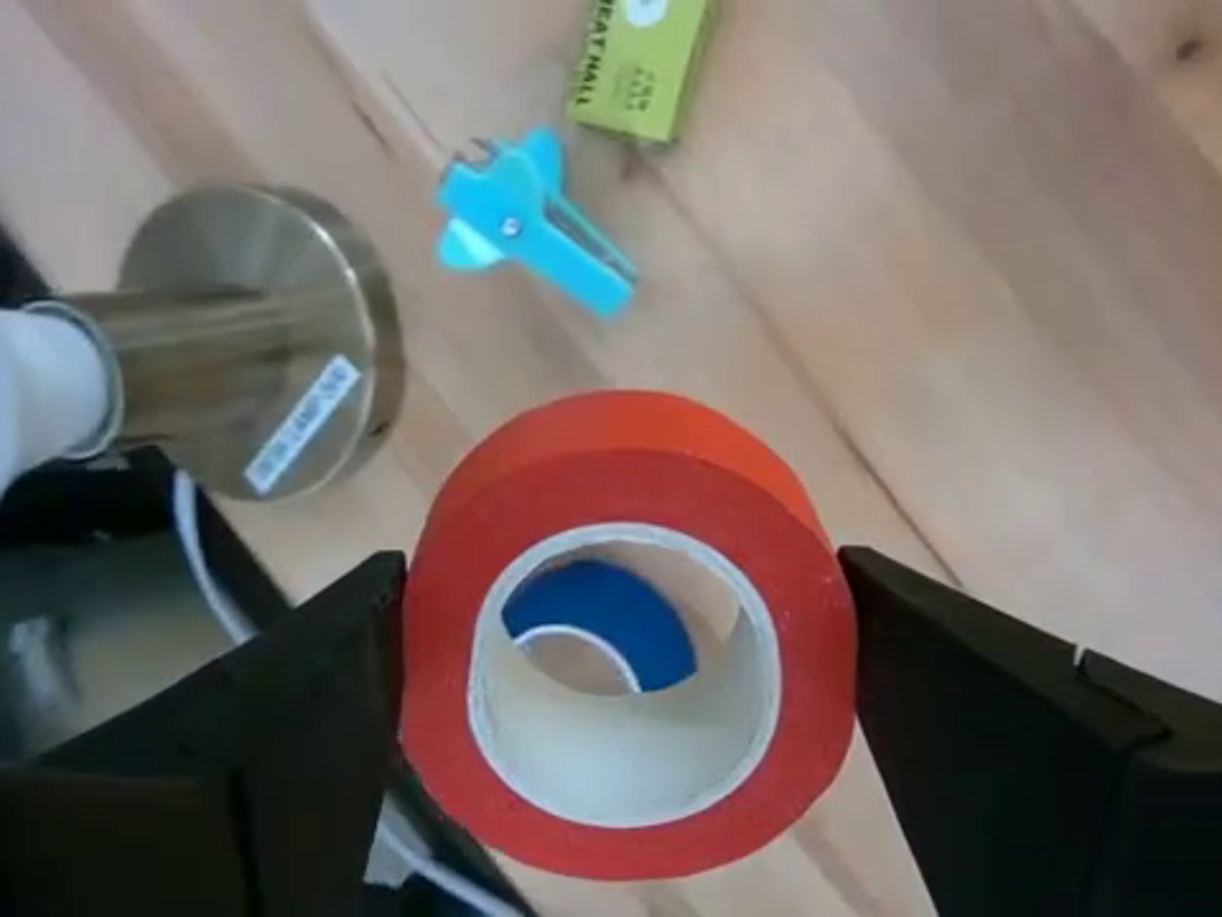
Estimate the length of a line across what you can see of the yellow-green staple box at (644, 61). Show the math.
True span ≈ 2.6 cm
Edge pixels: (585, 45), (690, 75)
Span in pixels = √((690 − 585)² + (75 − 45)²) = 109 px
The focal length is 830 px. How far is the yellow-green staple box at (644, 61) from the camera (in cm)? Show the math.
Distance from the camera = focal length × true span / span in pixels = 830 × 2.6 / 109 = 19.8 cm
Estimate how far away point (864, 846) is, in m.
0.24
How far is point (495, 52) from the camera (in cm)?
21.7
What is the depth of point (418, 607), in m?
0.10
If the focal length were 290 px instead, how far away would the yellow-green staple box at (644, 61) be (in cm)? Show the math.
Distance from the camera = focal length × true span / span in pixels = 290 × 2.6 / 109 = 6.9 cm
